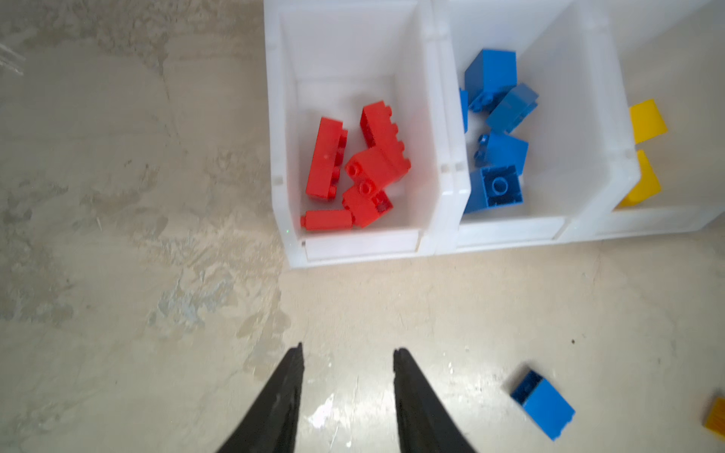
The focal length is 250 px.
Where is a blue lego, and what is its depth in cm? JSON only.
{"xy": [547, 408], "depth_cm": 21.8}
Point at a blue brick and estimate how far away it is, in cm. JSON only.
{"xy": [489, 76], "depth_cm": 22.8}
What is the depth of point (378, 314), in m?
0.23
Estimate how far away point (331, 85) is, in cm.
25.0
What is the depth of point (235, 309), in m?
0.23
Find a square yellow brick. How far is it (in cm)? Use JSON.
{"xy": [648, 123], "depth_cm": 22.5}
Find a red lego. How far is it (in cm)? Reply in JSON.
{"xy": [330, 144], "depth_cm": 21.3}
